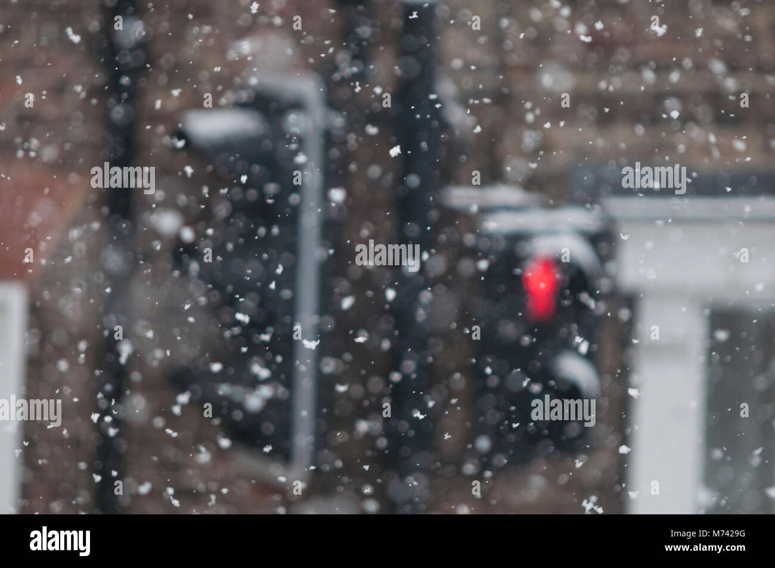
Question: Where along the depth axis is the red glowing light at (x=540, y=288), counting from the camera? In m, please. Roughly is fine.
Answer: 2.26

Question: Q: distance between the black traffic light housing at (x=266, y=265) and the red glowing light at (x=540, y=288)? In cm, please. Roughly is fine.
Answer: 68

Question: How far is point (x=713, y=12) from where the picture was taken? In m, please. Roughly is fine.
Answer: 2.28

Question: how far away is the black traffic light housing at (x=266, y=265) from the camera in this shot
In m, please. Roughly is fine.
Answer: 2.24

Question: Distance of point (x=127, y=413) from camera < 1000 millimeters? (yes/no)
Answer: no

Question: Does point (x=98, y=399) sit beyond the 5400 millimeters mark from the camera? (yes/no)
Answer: no

